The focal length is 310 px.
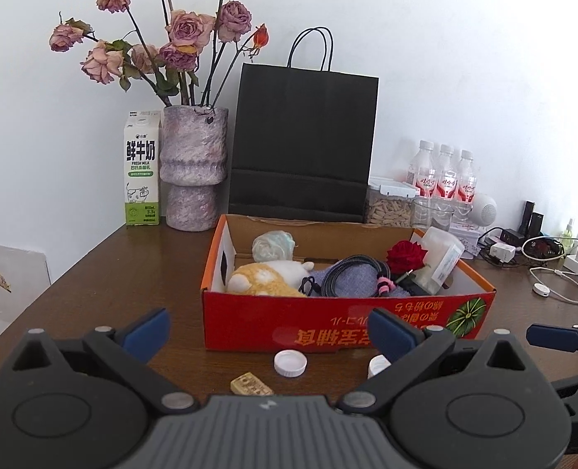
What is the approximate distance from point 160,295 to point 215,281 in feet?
0.369

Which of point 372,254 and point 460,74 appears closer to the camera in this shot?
point 372,254

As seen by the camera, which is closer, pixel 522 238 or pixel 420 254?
pixel 420 254

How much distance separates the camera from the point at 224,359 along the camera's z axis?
0.274 m

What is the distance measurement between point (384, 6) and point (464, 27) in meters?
0.227

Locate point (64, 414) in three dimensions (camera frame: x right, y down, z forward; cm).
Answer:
(-4.5, 3.7, 4.2)

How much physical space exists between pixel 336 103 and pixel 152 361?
492mm

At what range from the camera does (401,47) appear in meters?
0.577

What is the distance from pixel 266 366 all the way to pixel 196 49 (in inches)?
17.36

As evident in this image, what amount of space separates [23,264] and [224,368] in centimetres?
88.1

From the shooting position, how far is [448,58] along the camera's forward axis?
586 mm

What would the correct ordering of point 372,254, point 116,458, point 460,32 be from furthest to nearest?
point 460,32
point 372,254
point 116,458

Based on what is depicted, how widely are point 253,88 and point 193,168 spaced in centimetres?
18.1

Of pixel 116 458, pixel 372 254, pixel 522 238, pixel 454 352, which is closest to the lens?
pixel 116 458

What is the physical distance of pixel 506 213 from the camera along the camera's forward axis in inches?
28.63

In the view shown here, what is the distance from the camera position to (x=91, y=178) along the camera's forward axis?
2.100 feet

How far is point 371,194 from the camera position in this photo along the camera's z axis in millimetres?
578

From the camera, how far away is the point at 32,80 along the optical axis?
0.532 meters

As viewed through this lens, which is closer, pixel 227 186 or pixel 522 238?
pixel 227 186

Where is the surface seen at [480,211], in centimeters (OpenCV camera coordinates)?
(46.7, -5.4, 64.8)

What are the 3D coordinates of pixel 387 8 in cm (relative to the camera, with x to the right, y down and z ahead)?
(23.5, -51.5, 54.3)

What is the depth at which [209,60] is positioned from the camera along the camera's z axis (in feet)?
1.849

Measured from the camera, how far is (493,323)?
0.364 m
